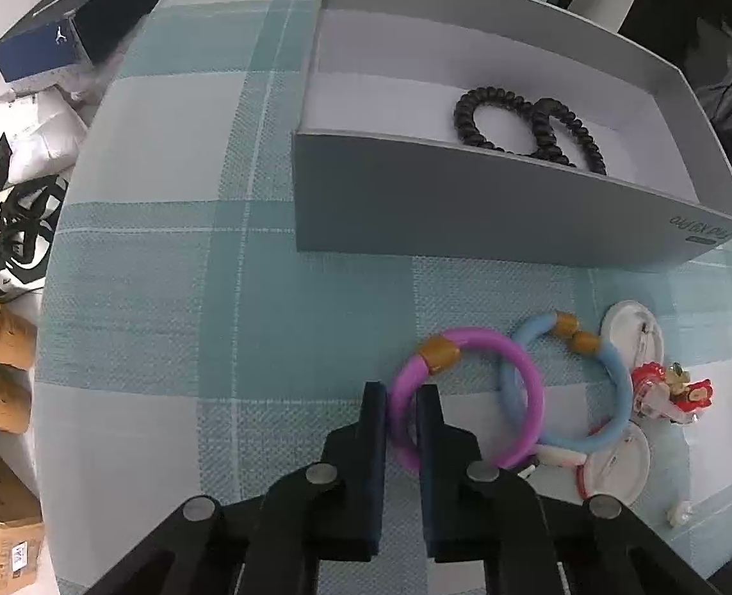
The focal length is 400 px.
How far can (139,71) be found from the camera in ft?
0.50

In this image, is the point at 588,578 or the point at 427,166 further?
the point at 427,166

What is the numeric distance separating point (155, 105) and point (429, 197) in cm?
13.8

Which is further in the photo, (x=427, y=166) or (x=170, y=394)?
(x=170, y=394)

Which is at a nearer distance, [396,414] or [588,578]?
[588,578]

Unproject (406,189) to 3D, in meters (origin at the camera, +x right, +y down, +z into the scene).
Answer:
(0.010, -0.028, 0.101)

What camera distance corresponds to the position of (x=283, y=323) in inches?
5.11

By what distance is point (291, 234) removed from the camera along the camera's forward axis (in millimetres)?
140

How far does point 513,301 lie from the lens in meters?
0.14

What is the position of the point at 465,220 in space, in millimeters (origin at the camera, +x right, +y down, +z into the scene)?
(30, -24, 117)

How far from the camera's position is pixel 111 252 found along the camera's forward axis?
126 millimetres

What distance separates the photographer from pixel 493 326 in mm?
140

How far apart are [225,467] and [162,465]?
2.2 centimetres

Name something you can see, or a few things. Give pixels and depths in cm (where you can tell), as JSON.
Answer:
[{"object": "light blue bangle", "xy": [613, 376]}, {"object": "red charm", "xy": [670, 392]}, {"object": "pink bangle", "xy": [535, 398]}, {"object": "checked tablecloth", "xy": [174, 248], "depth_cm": 13.1}, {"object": "grey open box", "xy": [481, 222], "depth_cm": 11.8}]

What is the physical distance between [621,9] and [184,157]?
871mm

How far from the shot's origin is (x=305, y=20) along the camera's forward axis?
0.18 metres

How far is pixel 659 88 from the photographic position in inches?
5.73

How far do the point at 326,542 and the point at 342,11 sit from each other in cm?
17.6
